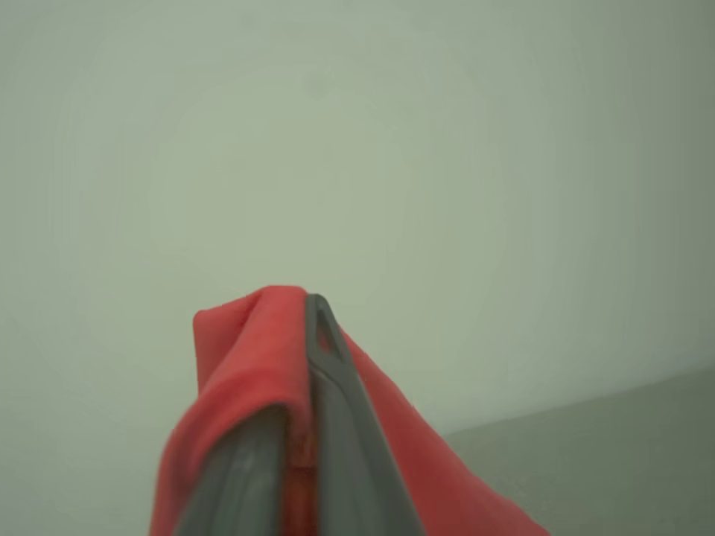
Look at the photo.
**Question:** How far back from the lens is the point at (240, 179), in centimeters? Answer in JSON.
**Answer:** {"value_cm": 53.2}

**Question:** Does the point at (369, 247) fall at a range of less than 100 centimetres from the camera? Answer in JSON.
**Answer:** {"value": true}

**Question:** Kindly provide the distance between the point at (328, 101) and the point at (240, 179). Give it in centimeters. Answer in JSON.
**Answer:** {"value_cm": 16.7}

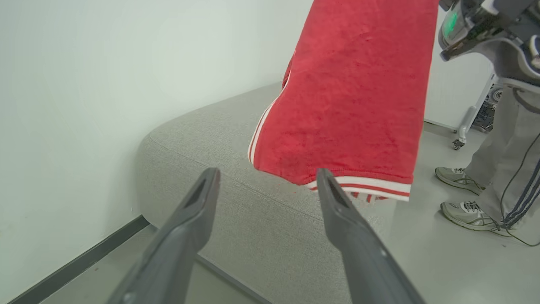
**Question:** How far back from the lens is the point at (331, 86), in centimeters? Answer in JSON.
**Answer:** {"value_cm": 23.3}

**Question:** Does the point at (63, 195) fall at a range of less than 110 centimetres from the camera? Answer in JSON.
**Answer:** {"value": true}

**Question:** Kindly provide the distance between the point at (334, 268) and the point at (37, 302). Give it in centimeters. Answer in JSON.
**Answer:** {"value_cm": 64.6}

